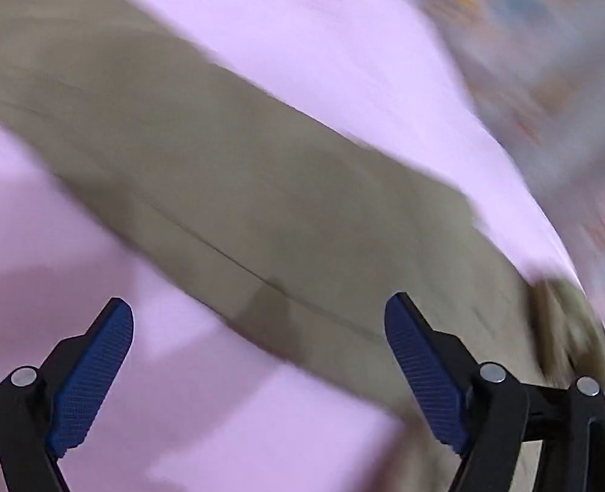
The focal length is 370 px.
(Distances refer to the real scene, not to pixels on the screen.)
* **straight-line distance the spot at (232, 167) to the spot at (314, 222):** 0.06 m
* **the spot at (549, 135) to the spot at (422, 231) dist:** 0.38 m
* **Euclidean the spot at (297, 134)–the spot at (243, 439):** 0.20 m
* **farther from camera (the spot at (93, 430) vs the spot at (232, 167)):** the spot at (232, 167)
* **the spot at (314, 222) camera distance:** 0.24 m
